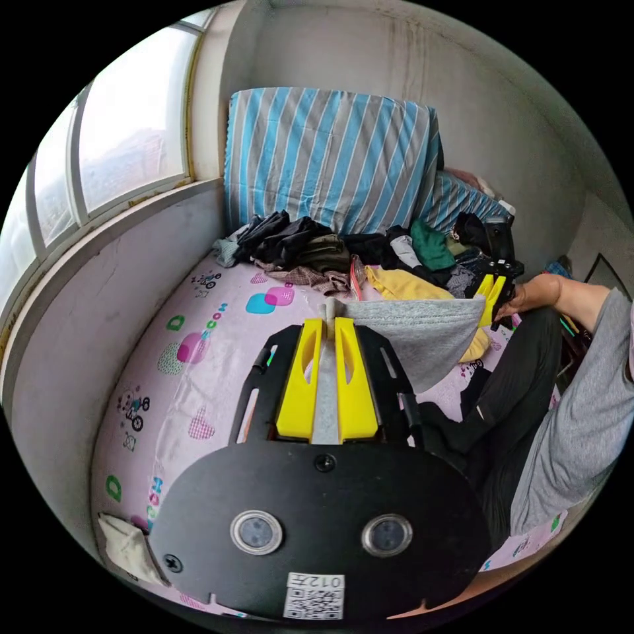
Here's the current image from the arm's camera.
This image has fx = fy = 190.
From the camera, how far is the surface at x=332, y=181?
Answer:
About 103.8 centimetres
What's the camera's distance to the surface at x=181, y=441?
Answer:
About 44.0 centimetres
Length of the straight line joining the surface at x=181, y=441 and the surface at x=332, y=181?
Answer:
About 157.9 centimetres
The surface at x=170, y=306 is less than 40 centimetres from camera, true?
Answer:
No
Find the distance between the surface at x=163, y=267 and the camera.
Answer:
About 76.9 centimetres
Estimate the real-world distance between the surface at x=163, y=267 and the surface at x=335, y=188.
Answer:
About 118.2 centimetres
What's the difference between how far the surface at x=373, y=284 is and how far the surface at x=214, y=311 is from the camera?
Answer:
About 27.2 centimetres
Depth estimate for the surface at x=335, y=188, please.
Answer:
About 106.8 centimetres
